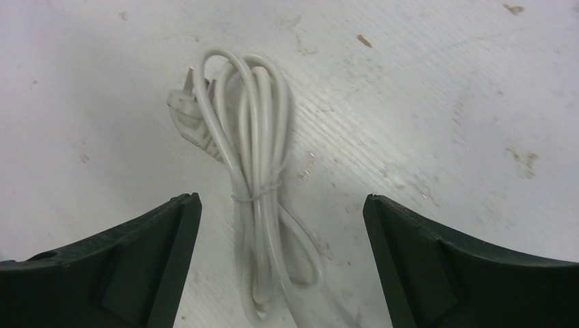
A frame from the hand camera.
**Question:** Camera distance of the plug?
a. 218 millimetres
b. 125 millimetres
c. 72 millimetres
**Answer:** a. 218 millimetres

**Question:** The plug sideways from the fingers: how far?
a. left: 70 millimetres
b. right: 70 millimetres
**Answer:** a. left: 70 millimetres

